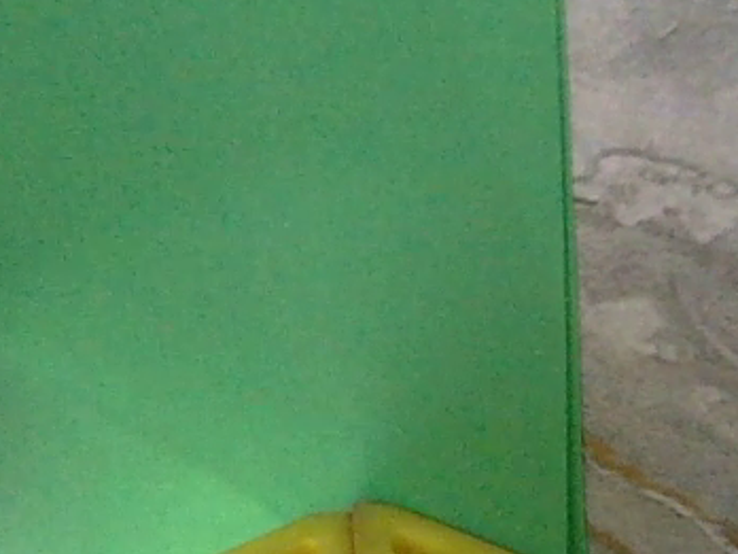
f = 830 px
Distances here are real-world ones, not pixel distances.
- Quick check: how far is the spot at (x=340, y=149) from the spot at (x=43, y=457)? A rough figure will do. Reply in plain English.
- The distance separating the spot at (x=340, y=149) and the spot at (x=43, y=457) is roughly 90 mm.
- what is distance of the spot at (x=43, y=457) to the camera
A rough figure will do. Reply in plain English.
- Relative to the camera, the spot at (x=43, y=457) sits at a depth of 139 mm.
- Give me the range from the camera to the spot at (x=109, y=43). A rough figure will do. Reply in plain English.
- Judging by eye, the spot at (x=109, y=43) is 97 mm from the camera.
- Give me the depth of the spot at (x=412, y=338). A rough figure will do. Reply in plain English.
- The spot at (x=412, y=338) has a depth from the camera of 81 mm.
